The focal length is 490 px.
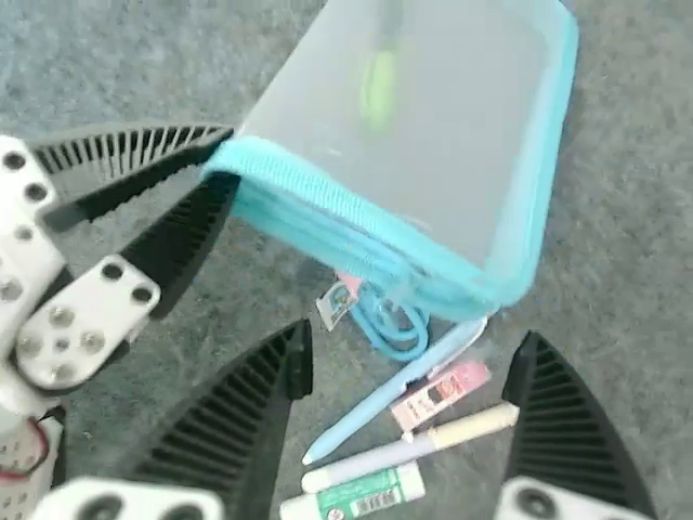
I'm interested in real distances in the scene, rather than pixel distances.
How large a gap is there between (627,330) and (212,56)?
0.937 ft

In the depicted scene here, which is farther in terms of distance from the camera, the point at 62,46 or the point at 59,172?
the point at 62,46

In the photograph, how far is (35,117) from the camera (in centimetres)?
27.6

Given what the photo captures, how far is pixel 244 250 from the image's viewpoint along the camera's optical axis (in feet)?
0.918

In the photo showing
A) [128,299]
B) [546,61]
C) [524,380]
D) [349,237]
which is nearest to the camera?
[524,380]

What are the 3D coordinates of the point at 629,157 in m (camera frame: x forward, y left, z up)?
(0.283, -0.158, 0.059)

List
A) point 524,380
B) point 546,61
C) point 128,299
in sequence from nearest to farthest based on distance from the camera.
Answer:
point 524,380
point 128,299
point 546,61

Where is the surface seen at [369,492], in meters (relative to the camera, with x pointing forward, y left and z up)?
(0.280, -0.008, -0.133)

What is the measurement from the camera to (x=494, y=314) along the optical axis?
0.930 feet

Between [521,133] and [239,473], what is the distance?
19.5 centimetres

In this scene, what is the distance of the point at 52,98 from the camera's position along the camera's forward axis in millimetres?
276

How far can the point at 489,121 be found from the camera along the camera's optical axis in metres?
0.222

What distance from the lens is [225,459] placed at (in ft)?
0.280

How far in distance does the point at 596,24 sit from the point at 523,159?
0.128 meters

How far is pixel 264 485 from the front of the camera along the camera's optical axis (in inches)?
3.69

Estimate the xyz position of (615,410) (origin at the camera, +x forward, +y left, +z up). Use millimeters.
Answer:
(287, -152, -87)

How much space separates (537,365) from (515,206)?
105 mm

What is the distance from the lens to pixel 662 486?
0.943ft

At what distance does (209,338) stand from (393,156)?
15.6 centimetres

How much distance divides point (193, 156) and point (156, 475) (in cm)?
11.8

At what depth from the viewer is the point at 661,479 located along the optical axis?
28.7 cm

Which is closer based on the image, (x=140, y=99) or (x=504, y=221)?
(x=504, y=221)

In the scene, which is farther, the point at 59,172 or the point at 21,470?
the point at 21,470
